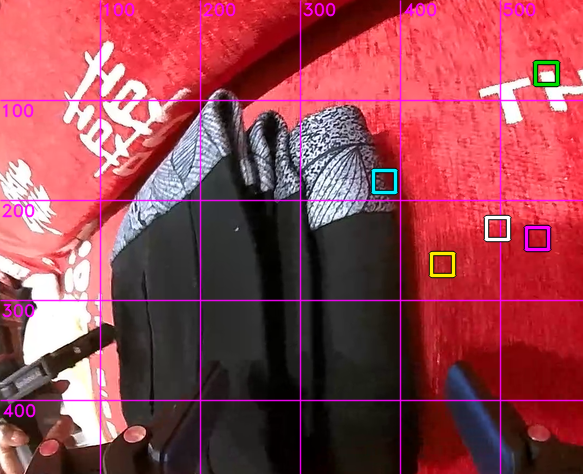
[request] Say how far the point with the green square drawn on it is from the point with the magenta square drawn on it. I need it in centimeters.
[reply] 8.8
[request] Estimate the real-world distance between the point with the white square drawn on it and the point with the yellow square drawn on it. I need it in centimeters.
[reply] 3.1
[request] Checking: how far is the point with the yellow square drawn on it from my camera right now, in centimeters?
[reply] 13.8
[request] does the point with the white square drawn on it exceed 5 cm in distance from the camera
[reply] Yes.
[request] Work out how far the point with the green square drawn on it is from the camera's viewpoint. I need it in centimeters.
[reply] 11.3
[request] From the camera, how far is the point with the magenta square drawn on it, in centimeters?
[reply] 11.0
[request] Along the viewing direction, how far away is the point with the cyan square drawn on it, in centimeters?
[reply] 13.9
